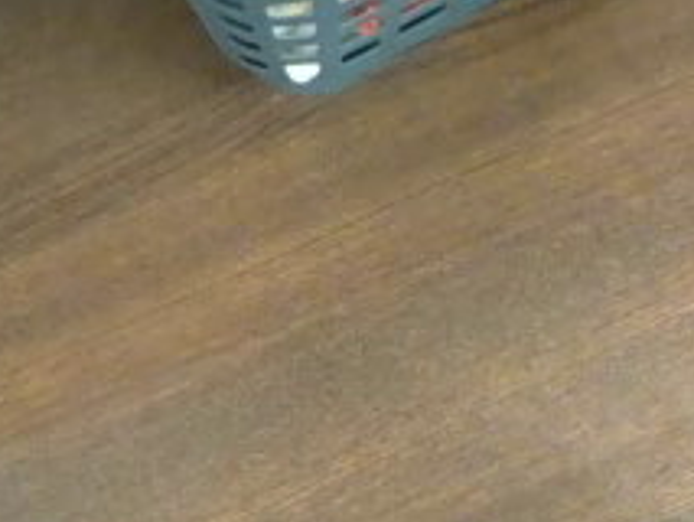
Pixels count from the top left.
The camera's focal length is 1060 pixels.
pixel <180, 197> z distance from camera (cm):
53.6
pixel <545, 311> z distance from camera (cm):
51.2
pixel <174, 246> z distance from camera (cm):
52.8
